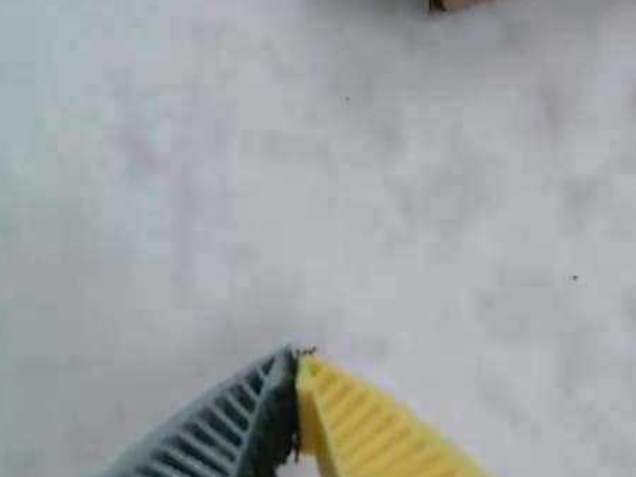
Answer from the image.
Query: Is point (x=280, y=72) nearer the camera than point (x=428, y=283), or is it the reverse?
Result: Point (x=428, y=283) is in front.
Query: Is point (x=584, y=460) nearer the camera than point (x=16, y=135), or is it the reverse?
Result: Point (x=584, y=460) is in front.
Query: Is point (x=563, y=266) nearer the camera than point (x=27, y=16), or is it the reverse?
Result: Point (x=563, y=266) is in front.
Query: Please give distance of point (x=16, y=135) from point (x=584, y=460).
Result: Close to 18.6 centimetres.
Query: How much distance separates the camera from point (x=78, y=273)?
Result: Somewhere near 18.3 centimetres.
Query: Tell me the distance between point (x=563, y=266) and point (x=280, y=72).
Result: ~9.6 centimetres
